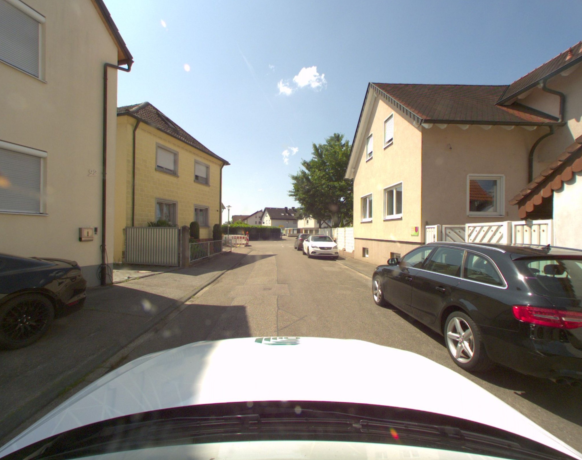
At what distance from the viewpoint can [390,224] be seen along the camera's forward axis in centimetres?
1206

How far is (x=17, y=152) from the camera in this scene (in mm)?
5432

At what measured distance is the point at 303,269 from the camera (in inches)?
453

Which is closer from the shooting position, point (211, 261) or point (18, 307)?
point (18, 307)

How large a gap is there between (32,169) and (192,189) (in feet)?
38.2

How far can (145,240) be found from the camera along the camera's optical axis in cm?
1125

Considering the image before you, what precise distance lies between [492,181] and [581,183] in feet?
22.1

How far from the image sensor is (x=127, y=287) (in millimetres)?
6961

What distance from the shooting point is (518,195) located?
536cm

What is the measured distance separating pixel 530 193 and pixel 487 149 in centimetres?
577

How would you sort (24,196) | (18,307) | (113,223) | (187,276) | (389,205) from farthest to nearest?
(389,205), (187,276), (113,223), (24,196), (18,307)

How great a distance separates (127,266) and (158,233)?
6.12 feet

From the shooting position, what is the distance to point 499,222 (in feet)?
20.0

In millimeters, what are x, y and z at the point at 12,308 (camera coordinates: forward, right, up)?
(3278, -3498, -971)

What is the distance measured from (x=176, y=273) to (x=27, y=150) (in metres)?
5.49

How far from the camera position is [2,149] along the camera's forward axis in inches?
204

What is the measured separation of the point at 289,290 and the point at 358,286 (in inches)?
85.0

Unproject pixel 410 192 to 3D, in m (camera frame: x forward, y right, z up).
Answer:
(10.44, 4.31, 1.36)

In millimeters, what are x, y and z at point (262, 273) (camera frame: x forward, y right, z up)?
(10153, -1085, -1578)

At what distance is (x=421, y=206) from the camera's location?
976 cm

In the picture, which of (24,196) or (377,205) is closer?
(24,196)

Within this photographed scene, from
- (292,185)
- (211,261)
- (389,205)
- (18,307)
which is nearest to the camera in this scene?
(18,307)

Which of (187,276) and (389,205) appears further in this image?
(389,205)
